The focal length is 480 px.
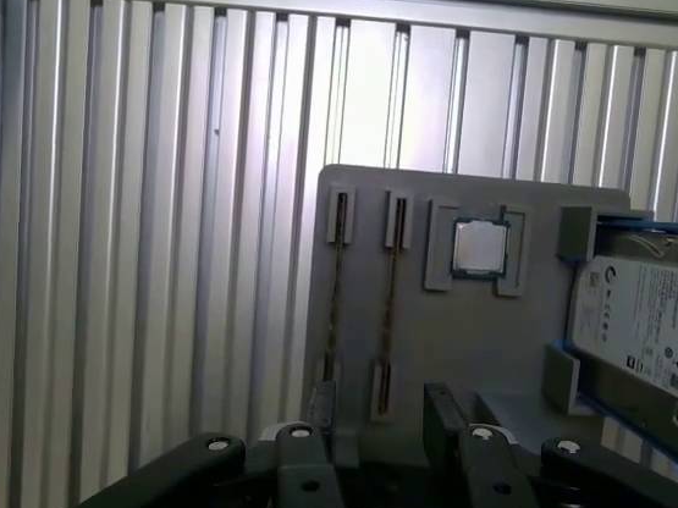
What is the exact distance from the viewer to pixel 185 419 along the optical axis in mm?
331

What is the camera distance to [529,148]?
31.6 centimetres

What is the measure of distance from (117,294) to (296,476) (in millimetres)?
271

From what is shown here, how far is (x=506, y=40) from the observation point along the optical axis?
0.310 meters

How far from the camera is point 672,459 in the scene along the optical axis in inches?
8.56

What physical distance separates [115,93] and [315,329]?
7.93 inches

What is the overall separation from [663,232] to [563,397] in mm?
117

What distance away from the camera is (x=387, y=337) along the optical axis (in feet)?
1.036

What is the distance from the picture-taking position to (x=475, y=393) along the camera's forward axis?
1.060 ft

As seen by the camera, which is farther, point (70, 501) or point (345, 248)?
point (70, 501)

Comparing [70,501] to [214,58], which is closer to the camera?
[214,58]

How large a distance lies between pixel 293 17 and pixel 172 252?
6.79 inches

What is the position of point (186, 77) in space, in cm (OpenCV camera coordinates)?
(-9.9, -11.5, 31.2)

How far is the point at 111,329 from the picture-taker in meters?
0.326

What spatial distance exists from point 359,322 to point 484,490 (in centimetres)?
23.0

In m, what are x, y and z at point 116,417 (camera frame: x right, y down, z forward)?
(-0.152, 0.111, 0.331)

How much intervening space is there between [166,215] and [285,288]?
0.301 ft

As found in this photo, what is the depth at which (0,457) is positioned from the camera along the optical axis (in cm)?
33.3

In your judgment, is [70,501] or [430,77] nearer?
[430,77]

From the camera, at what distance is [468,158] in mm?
316

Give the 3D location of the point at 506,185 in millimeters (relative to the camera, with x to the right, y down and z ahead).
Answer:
(109, -45, 311)
